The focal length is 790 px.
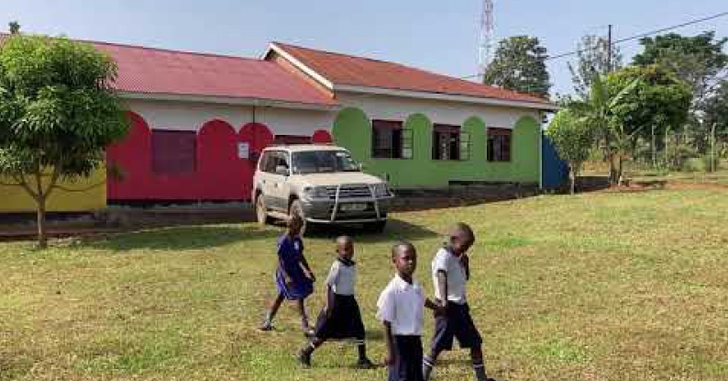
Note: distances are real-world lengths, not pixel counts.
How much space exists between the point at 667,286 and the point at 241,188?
45.7 ft

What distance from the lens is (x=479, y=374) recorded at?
6.39 meters

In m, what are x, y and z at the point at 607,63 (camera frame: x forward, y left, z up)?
(47.23, -14.48, 7.53)

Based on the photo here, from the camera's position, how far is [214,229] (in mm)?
16919

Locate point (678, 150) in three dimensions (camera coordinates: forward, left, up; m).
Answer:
(33.73, -13.38, 1.71)

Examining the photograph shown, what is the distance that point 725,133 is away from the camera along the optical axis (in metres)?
40.7

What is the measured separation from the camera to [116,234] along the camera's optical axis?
54.8 feet

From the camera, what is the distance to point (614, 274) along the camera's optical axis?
11.2 metres

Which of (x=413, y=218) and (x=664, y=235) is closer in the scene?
(x=664, y=235)

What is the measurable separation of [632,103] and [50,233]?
2278 cm

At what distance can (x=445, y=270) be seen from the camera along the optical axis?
6298 millimetres

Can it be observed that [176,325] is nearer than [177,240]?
Yes

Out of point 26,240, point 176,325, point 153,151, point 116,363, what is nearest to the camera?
point 116,363

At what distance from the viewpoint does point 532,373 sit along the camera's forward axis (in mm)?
6788

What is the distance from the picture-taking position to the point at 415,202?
79.4 feet

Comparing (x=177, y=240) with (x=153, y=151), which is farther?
(x=153, y=151)

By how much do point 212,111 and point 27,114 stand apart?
24.0 feet

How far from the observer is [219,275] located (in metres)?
11.6

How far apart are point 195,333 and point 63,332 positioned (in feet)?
4.43

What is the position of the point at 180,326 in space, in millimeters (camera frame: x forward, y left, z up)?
(8374, 1939, -1431)

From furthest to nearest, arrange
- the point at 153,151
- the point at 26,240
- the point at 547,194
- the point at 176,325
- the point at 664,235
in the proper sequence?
the point at 547,194, the point at 153,151, the point at 26,240, the point at 664,235, the point at 176,325

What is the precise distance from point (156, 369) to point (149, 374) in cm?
13

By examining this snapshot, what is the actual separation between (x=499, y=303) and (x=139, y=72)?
14603 millimetres
